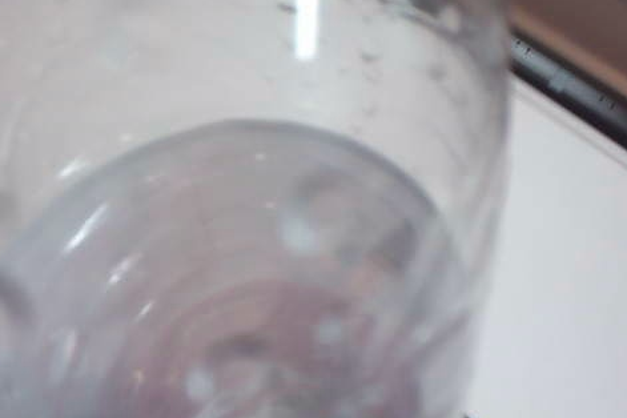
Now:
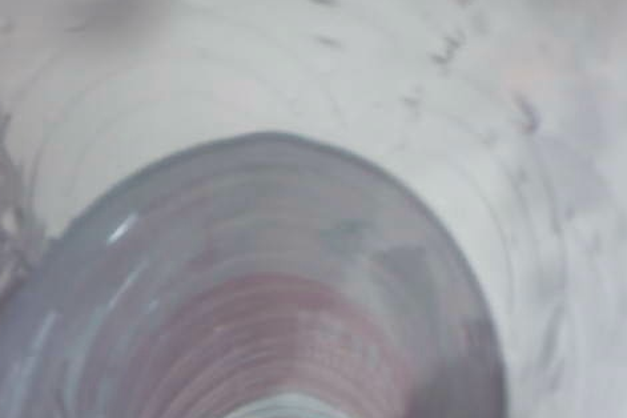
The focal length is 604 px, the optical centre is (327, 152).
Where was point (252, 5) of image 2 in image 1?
out of view
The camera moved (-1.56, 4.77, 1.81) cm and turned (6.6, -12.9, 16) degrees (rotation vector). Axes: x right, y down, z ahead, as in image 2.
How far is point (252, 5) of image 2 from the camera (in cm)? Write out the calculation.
In image 1: out of view, so can't triangulate
Estimated depth ~ 37.8 cm
